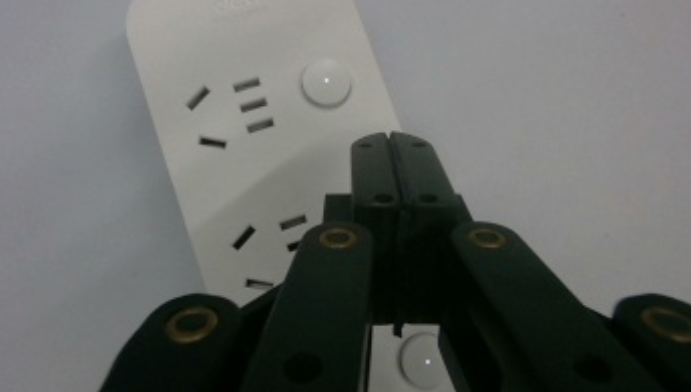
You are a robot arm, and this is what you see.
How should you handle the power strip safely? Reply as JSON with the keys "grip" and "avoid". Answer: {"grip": "hold it by the sides of its casing", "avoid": "poking the gripper tips into the socket slots"}
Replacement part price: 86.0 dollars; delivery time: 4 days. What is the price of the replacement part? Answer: 86.0 dollars
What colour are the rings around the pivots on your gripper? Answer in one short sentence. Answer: The rings are a brassy gold colour.
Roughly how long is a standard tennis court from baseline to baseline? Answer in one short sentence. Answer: A standard tennis court is about 23.8 metres long.
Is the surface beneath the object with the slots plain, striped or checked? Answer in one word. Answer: Plain
ok so point 316,95 and point 119,292, which one is further away from the camera in this shot Answer: Point 119,292
which is nearer, the round switch button at 328,83 or point 73,37 Answer: The round switch button at 328,83
